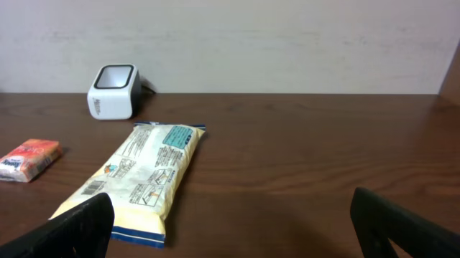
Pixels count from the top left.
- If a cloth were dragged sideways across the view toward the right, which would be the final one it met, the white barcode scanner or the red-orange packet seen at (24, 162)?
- The white barcode scanner
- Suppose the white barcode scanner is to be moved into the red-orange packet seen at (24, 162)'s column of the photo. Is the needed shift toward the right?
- No
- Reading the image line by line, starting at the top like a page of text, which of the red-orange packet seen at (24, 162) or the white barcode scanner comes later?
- The red-orange packet
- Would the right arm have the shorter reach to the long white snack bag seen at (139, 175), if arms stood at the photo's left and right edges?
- No
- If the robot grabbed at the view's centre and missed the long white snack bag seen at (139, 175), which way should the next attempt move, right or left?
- Left
